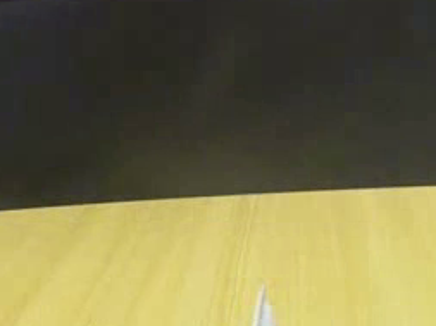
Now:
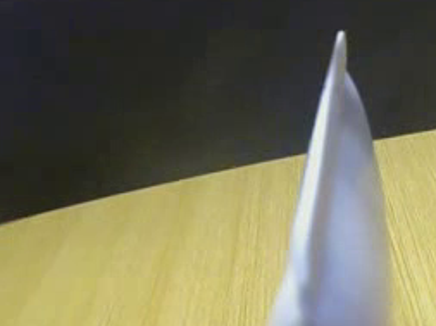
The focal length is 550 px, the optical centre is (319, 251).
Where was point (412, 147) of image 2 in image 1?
[293, 203]
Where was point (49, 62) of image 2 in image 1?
out of view
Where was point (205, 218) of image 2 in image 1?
[85, 239]
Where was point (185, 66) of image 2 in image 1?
[93, 99]
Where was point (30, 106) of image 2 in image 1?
out of view
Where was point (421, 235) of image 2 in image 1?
[258, 279]
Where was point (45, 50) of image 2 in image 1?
out of view
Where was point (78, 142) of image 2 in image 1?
out of view
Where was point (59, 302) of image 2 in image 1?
out of view
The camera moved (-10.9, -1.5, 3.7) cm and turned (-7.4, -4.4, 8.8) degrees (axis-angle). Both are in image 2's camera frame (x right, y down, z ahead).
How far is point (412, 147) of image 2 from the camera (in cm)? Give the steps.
In image 1: (293, 203)
Lens distortion: too large to triangulate
Estimated depth ~ 60.8 cm
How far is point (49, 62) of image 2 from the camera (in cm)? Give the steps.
In image 1: out of view, so can't triangulate
Estimated depth ~ 49.2 cm
